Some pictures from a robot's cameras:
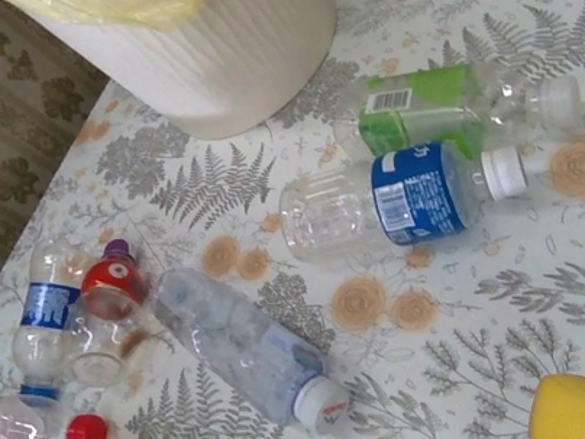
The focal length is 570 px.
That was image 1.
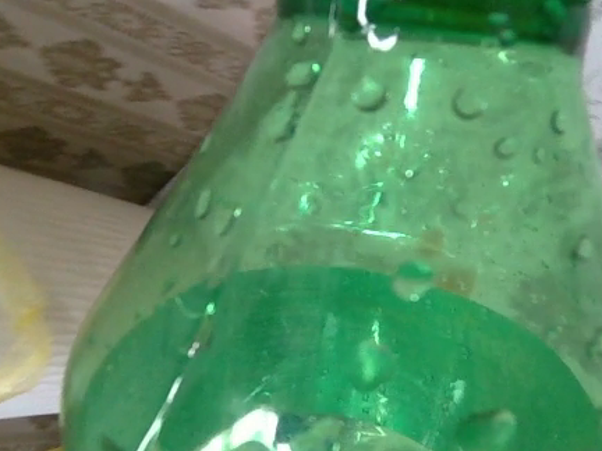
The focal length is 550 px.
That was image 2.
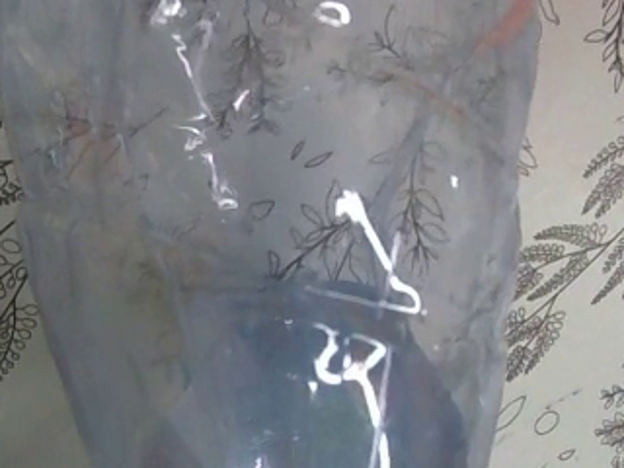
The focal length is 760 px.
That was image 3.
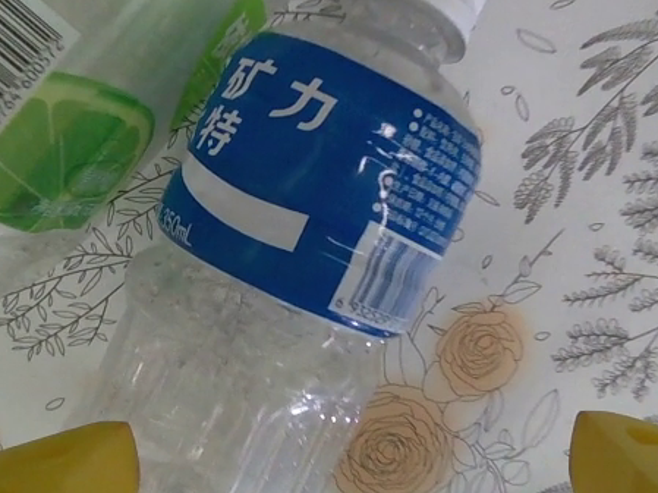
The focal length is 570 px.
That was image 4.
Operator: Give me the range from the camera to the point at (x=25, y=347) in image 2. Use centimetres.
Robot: ~44.2cm
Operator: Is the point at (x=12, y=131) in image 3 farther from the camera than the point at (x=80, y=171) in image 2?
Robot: no
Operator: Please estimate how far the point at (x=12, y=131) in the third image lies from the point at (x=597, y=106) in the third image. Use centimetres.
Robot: ~11.1cm
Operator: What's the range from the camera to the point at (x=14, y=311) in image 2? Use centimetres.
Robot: ~43.0cm
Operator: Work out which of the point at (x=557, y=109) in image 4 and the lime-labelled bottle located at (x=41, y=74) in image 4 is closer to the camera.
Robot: the lime-labelled bottle located at (x=41, y=74) in image 4
